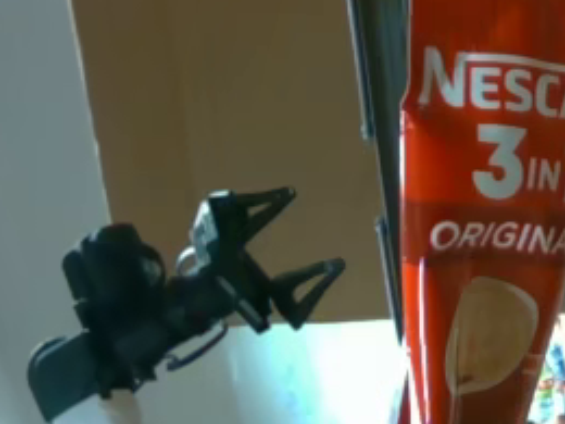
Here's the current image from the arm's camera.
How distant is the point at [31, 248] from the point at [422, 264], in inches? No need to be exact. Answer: I get 128 in.
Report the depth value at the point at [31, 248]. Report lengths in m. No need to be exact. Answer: I'd estimate 3.18 m.
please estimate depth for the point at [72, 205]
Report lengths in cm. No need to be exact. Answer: It's 311 cm away.
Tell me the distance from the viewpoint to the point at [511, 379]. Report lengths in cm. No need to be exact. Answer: About 8 cm from the camera.
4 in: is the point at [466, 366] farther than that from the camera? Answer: no
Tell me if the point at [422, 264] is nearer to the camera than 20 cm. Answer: yes
